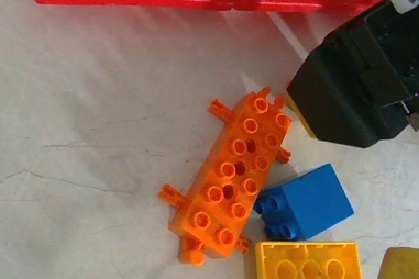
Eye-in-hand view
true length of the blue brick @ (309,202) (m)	0.049
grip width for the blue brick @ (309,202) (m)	0.032
